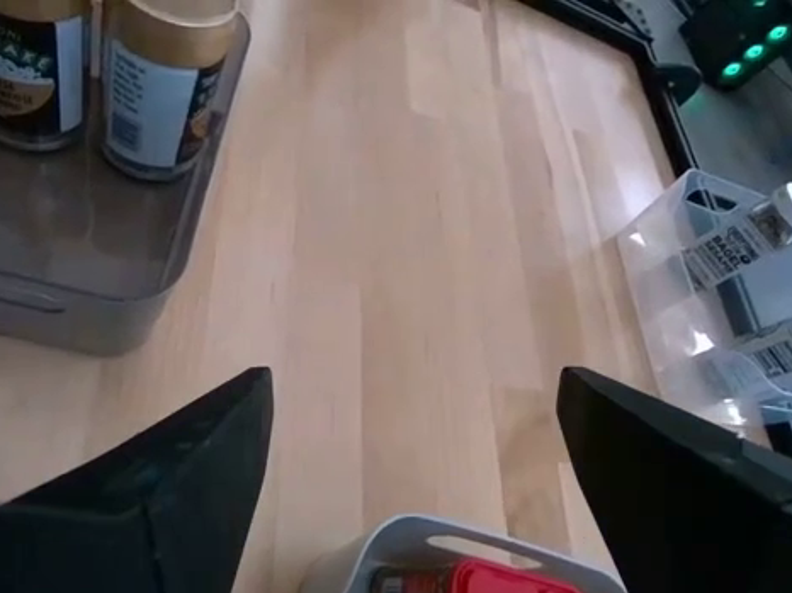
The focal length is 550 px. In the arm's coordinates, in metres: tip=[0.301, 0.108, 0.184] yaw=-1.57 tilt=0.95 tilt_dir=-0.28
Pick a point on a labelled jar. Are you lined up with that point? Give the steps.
Labelled jar: pixel (19, 36)
Spot straight below the gripper: (236, 532)
Error right in the picture: about -0.136 m
Error up in the picture: about 0.181 m
Picture right, in the arm's axes = (cos(yaw), sin(yaw)) = (cos(-1.57), sin(-1.57)) = (0.001, -1.000)
Picture up, in the arm's axes = (-sin(yaw), cos(yaw)) = (1.000, 0.001)
Move = error right * picture right + error up * picture up = -0.136 * (0.001, -1.000) + 0.181 * (1.000, 0.001) = (0.181, 0.136) m
Goal = tip + move = (0.301, 0.108) + (0.181, 0.136) = (0.482, 0.244) m
Length of the move = sqrt(0.181^2 + 0.136^2) = 0.226 m
Lined up (within 0.02 m)? 0.226 >= 0.02, so no
